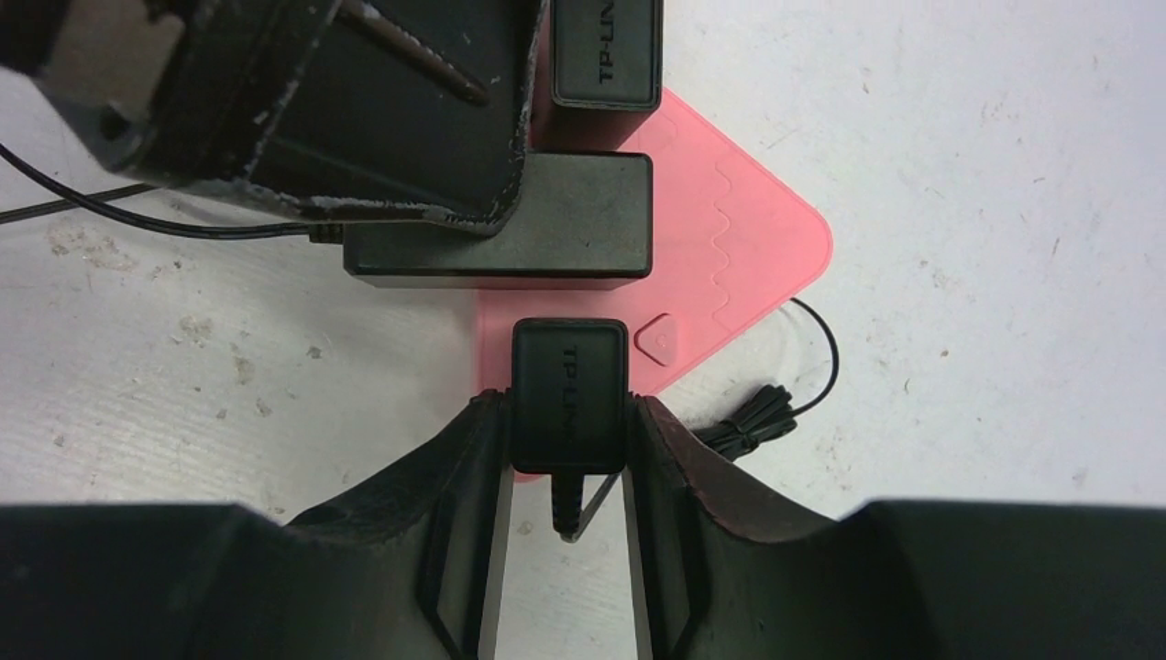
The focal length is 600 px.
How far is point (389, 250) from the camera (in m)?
0.130
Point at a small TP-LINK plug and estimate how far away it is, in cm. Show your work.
Pixel: (567, 387)
Opposite edges: (569, 319), (569, 535)
Apparent size = 535 - 319 = 216 px
True size ≈ 5.0 cm
Depth = focal length · true size / apparent size = 600 · 5.0 / 216 = 13.9 cm
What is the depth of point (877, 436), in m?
0.275
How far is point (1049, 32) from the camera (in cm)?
31.4
